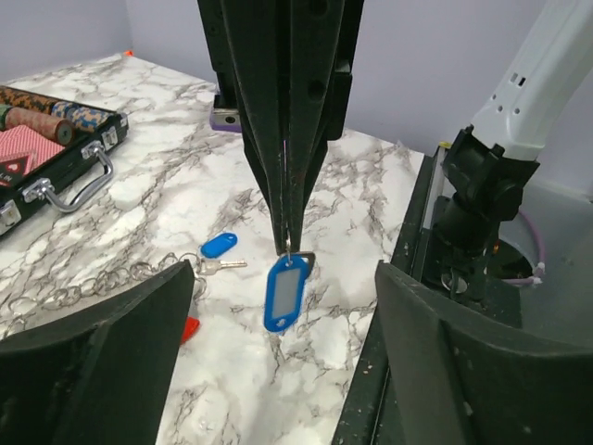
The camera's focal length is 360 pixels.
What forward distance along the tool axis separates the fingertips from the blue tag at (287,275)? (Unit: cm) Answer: Approximately 1.6 cm.
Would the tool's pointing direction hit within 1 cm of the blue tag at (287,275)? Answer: No.
